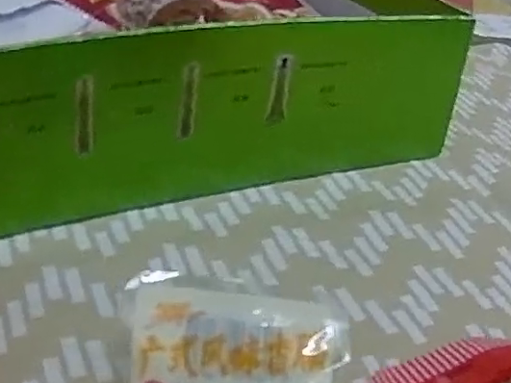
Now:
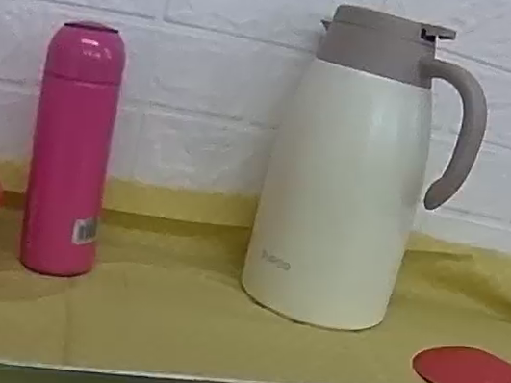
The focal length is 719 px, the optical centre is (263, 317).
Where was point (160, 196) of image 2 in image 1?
out of view
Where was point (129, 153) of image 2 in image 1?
out of view
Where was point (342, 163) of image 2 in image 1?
out of view
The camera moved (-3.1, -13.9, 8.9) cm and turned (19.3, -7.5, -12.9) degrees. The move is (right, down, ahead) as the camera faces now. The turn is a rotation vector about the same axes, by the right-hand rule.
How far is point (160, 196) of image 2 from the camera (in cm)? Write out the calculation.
Match in image 1: out of view, so can't triangulate
Estimated depth ≈ 63.0 cm
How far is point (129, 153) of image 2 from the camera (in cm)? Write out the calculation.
Match in image 1: out of view, so can't triangulate
Estimated depth ≈ 61.6 cm
